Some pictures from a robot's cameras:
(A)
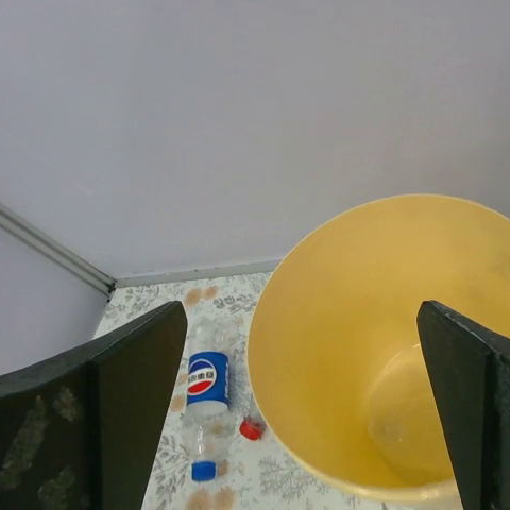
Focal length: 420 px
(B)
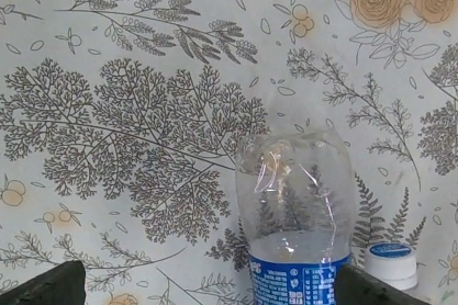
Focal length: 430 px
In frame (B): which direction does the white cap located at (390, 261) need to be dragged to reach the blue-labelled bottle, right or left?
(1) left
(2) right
(1) left

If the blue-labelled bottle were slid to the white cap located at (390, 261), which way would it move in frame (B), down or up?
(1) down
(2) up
(1) down

